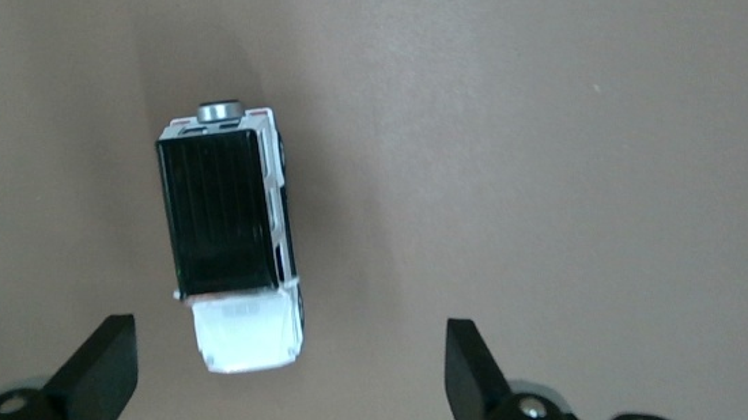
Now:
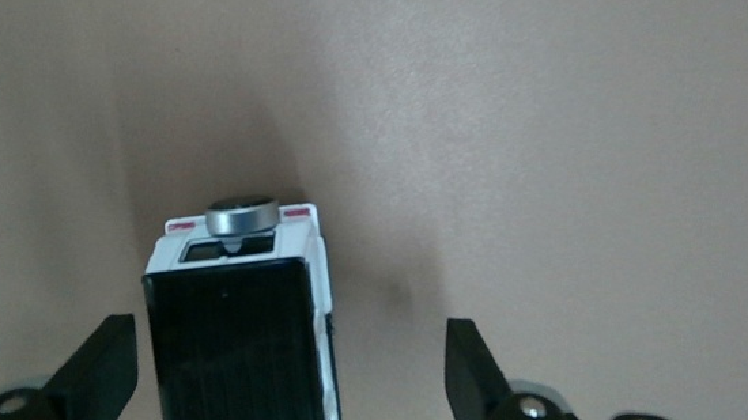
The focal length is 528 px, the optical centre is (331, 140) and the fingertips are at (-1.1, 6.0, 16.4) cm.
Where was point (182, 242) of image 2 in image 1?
[181, 127]
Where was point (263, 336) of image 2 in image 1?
[229, 177]
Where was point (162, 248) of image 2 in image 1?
[168, 130]
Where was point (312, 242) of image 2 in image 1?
[265, 126]
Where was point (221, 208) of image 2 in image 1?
[205, 104]
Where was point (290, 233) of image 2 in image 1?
[249, 120]
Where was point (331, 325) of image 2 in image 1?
[285, 195]
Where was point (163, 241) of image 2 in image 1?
[169, 128]
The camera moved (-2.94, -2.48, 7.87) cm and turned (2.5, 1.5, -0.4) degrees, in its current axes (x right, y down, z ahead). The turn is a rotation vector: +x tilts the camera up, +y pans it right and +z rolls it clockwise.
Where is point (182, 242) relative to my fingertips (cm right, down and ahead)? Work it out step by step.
Same point in image 1: (181, 127)
Lens distortion: small
Corrected for the turn = (181, 127) rotated by (-2.5, -1.5, 0.4) degrees = (166, 149)
Shift in y = 149 − 242 = -93 px
Pixels from centre = 149 − 140 = 9 px
Depth = (focal length × move down − pixels from centre × move ahead) ÷ shift = (528 × (-2.48) − 9 × 7.87) ÷ (-93) = (-1309.44 − 70.83) ÷ (-93) = -1380.27 ÷ (-93) = 14.8 cm
Right of the camera = (x − centre x) × depth ÷ focal length = (182 − 331) × 14.8 ÷ 528 = -4.2 cm
Down from the camera = (y − centre y) × depth ÷ focal length = (242 − 140) × 14.8 ÷ 528 = 2.9 cm
Offset = (right, down, depth) − fingertips = (-4.2, 2.9, 14.8) − (-1.1, 6.0, 16.4) = (-3.1, -3.1, -1.6) cm
Would closing now pinch that exact spot? no
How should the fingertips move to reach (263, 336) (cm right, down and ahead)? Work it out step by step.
Same point in image 1: (229, 177)
Lens distortion: small
Corrected for the turn = (229, 177) rotated by (-2.5, -1.5, 0.4) degrees = (214, 200)
Shift in y = 200 − 336 = -136 px
Pixels from centre = 200 − 140 = 60 px
Depth = (focal length × move down − pixels from centre × move ahead) ÷ shift = (528 × (-2.48) − 60 × 7.87) ÷ (-136) = (-1309.44 − 472.2) ÷ (-136) = -1781.64 ÷ (-136) = 13.1 cm
Right of the camera = (x − centre x) × depth ÷ focal length = (263 − 331) × 13.1 ÷ 528 = -1.7 cm
Down from the camera = (y − centre y) × depth ÷ focal length = (336 − 140) × 13.1 ÷ 528 = 4.9 cm
Offset = (right, down, depth) − fingertips = (-1.7, 4.9, 13.1) − (-1.1, 6.0, 16.4) = (-0.6, -1.1, -3.3) cm
Would closing now pinch that exact spot? maybe
